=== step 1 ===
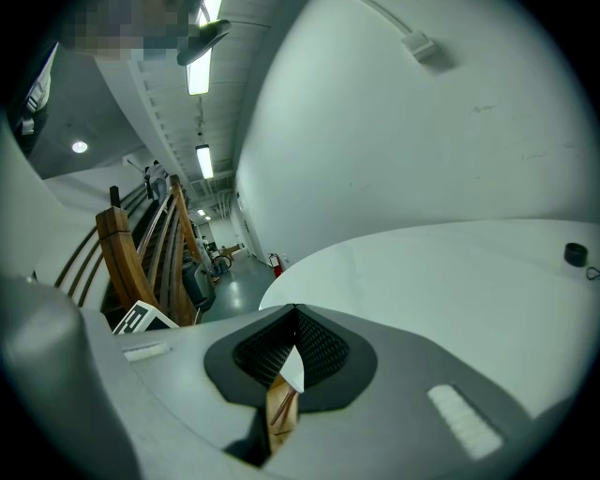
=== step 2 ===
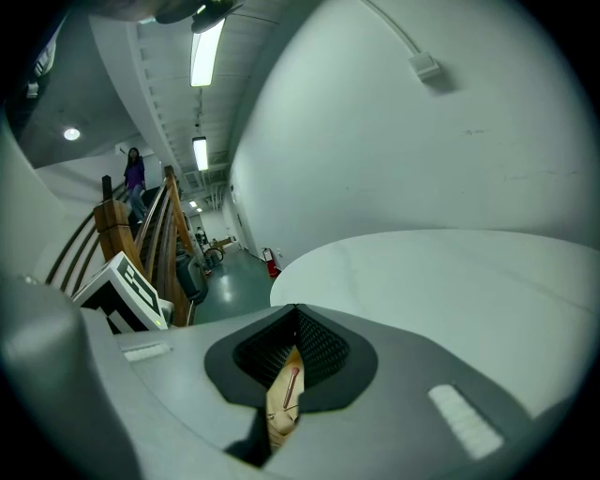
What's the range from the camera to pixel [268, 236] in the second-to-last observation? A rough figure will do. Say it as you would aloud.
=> two hundred ten centimetres
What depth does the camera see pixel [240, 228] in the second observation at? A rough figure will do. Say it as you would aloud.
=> three hundred seventy-eight centimetres
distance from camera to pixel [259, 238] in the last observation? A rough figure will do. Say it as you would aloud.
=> two hundred forty centimetres
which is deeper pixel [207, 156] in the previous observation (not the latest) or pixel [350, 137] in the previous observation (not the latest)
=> pixel [207, 156] in the previous observation (not the latest)
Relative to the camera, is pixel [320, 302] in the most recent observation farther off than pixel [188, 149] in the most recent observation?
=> no
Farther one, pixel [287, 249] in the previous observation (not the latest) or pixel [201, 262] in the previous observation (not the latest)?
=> pixel [201, 262] in the previous observation (not the latest)
